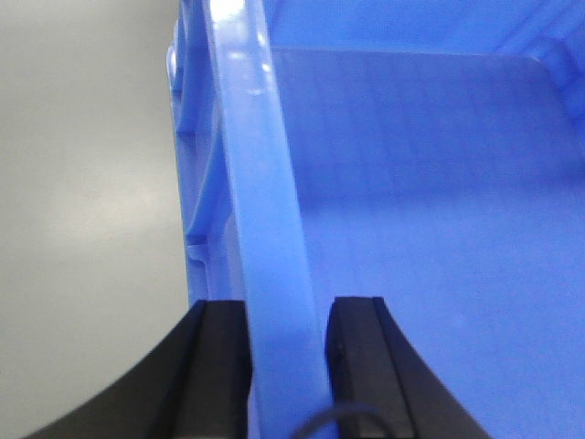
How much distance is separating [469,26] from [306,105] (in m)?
0.139

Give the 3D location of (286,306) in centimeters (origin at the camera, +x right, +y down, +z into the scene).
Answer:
(0.1, 2.3, 9.8)

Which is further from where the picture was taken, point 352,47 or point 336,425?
point 352,47

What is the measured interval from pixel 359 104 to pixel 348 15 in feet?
0.206

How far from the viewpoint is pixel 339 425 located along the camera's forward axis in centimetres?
8.4

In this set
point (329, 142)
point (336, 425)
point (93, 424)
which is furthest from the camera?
point (329, 142)

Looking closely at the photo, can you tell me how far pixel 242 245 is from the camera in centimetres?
10.7

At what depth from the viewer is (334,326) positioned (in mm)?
96

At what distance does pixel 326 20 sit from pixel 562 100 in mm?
219

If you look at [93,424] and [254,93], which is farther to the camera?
[254,93]

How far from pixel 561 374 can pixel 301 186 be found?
222mm

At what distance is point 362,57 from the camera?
336 mm

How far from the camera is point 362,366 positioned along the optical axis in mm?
80

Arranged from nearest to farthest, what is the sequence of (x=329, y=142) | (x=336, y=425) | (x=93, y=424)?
(x=93, y=424)
(x=336, y=425)
(x=329, y=142)

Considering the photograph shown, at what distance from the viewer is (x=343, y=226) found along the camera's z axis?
11.32 inches

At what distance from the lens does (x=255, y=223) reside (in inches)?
4.23

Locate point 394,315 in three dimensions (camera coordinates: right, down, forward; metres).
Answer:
(0.081, 0.083, 0.326)

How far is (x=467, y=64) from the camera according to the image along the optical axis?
35.9 cm

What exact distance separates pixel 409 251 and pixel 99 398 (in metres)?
0.247

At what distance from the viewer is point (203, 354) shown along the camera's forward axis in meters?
0.085

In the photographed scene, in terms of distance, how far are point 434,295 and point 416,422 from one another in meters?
0.232

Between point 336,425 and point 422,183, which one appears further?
point 422,183

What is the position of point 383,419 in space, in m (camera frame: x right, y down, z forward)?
(0.016, 0.034, 0.070)
